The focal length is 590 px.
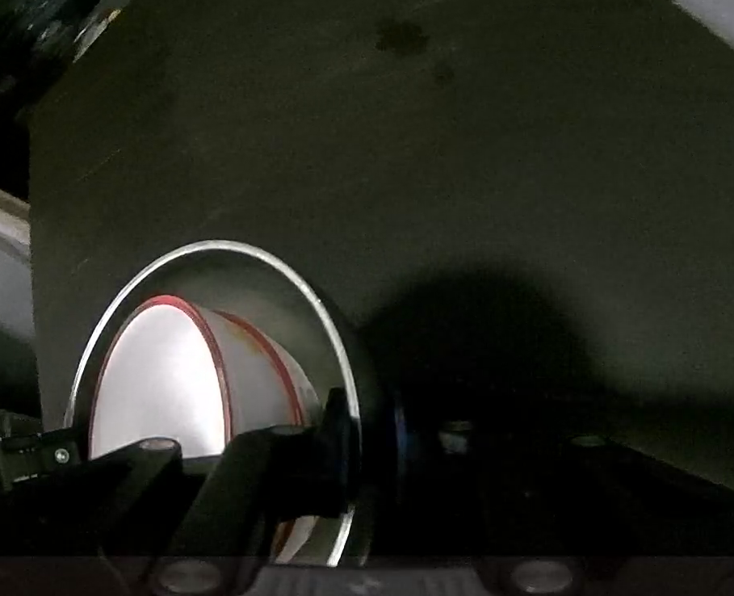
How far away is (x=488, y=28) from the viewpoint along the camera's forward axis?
0.276 meters

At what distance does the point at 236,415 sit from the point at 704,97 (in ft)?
0.687

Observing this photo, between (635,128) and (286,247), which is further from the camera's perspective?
(286,247)

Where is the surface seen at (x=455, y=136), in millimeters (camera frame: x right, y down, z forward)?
(41, -74, 269)

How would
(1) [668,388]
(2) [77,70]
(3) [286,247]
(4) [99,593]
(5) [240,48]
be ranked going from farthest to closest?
(2) [77,70] → (5) [240,48] → (3) [286,247] → (1) [668,388] → (4) [99,593]

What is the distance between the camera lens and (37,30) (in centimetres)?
142.8

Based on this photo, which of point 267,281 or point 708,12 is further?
point 708,12

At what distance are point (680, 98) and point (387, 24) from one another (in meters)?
0.175

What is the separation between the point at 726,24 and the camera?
198 mm

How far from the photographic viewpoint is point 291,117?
0.337 meters

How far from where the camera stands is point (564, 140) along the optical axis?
236 millimetres

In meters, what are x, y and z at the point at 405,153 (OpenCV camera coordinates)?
(0.019, -0.069, 0.282)

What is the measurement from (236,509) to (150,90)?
0.454m

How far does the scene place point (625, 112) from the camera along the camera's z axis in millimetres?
224

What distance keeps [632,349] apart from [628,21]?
0.489 ft

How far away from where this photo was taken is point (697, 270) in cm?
19.2

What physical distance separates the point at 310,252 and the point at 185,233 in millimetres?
107

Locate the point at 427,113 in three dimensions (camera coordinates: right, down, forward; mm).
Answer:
(29, -89, 281)

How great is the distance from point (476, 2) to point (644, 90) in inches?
4.40

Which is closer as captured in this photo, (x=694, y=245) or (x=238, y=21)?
(x=694, y=245)

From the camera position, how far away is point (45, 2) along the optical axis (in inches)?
55.06

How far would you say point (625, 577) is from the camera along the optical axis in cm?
5.4

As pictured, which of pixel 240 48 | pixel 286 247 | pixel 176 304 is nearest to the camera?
pixel 176 304
